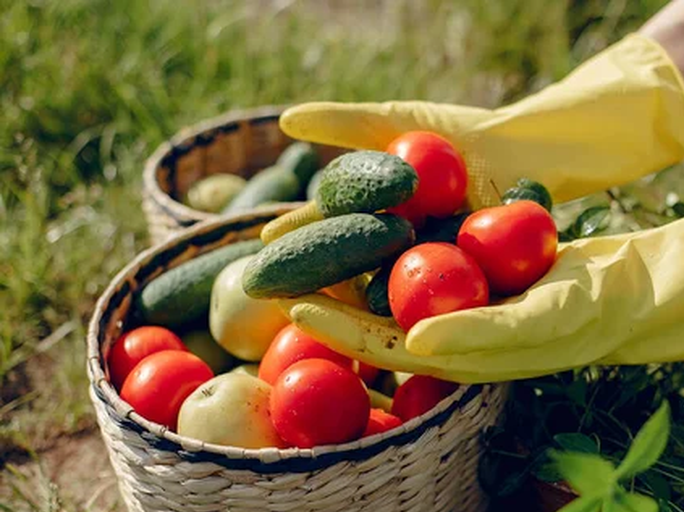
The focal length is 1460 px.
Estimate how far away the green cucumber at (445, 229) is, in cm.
97.0
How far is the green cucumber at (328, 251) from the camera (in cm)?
89.9
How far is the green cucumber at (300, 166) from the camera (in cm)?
122.3
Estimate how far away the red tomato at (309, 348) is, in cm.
93.5
